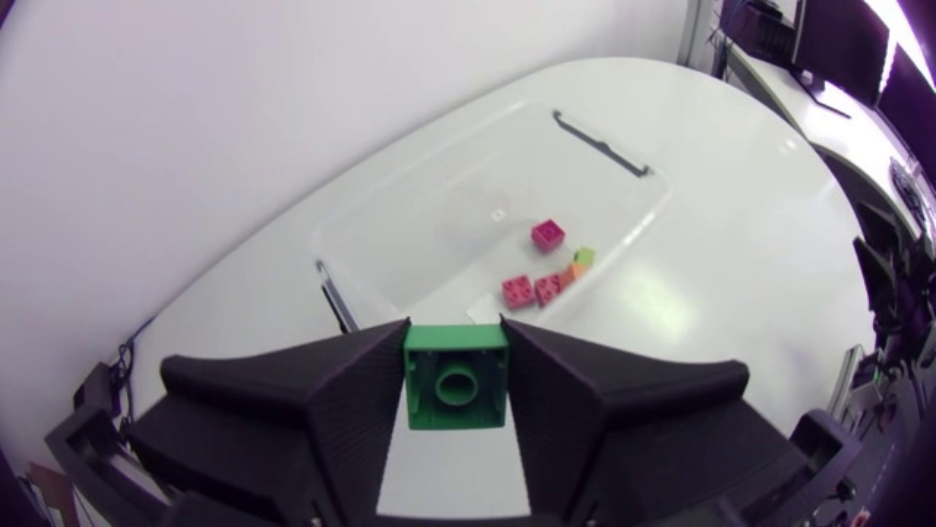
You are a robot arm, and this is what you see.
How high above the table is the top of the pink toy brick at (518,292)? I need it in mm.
26 millimeters
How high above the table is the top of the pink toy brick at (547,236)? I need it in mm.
27 millimeters
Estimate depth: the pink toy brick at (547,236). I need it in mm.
407 millimeters
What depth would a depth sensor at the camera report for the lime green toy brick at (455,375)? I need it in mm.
105 millimeters
